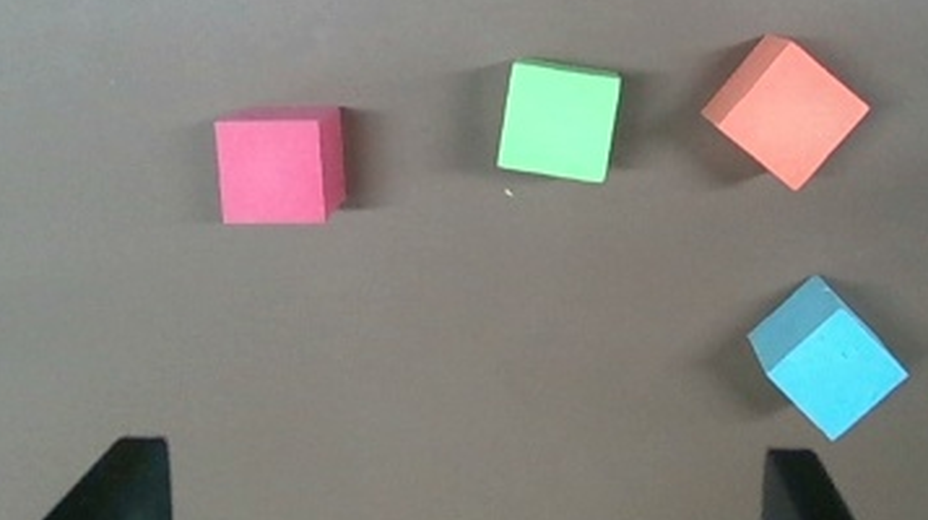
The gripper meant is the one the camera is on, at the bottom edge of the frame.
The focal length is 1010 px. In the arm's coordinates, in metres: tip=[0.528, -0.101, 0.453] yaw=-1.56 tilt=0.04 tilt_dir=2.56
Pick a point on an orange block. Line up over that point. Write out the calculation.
Orange block: at (788, 110)
Spot straight below the gripper: (533, 143)
Gap right in the picture ~ 0.141 m
Gap up in the picture ~ 0.015 m
Picture right, in the arm's axes = (cos(yaw), sin(yaw)) = (cos(-1.56), sin(-1.56)) = (0.011, -1.000)
Picture up, in the arm's axes = (-sin(yaw), cos(yaw)) = (1.000, 0.011)
Move = gap right * picture right + gap up * picture up = 0.141 * (0.011, -1.000) + 0.015 * (1.000, 0.011) = (0.017, -0.141) m
New position = tip + move = (0.528, -0.101) + (0.017, -0.141) = (0.545, -0.242) m
Distance to move = sqrt(0.017**2 + (-0.141)**2) = 0.142 m
Already lined up (within 0.02 m)? 0.142 >= 0.02, so no
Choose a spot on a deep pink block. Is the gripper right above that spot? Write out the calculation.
Deep pink block: at (279, 154)
Spot straight below the gripper: (533, 143)
Gap right in the picture ~ -0.142 m
Gap up in the picture ~ -0.003 m
Picture right, in the arm's axes = (cos(yaw), sin(yaw)) = (cos(-1.56), sin(-1.56)) = (0.011, -1.000)
Picture up, in the arm's axes = (-sin(yaw), cos(yaw)) = (1.000, 0.011)
Move = gap right * picture right + gap up * picture up = -0.142 * (0.011, -1.000) + (-0.003) * (1.000, 0.011) = (-0.005, 0.142) m
New position = tip + move = (0.528, -0.101) + (-0.005, 0.142) = (0.523, 0.041) m
Distance to move = sqrt((-0.005)**2 + 0.142**2) = 0.142 m
Lined up (within 0.02 m)? 0.142 >= 0.02, so no
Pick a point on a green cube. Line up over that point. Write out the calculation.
Green cube: at (562, 107)
Spot straight below the gripper: (533, 143)
Gap right in the picture ~ 0.016 m
Gap up in the picture ~ 0.020 m
Picture right, in the arm's axes = (cos(yaw), sin(yaw)) = (cos(-1.56), sin(-1.56)) = (0.011, -1.000)
Picture up, in the arm's axes = (-sin(yaw), cos(yaw)) = (1.000, 0.011)
Move = gap right * picture right + gap up * picture up = 0.016 * (0.011, -1.000) + 0.020 * (1.000, 0.011) = (0.020, -0.016) m
New position = tip + move = (0.528, -0.101) + (0.020, -0.016) = (0.548, -0.117) m
Distance to move = sqrt(0.020**2 + (-0.016)**2) = 0.026 m
Already lined up (within 0.02 m)? 0.026 >= 0.02, so no
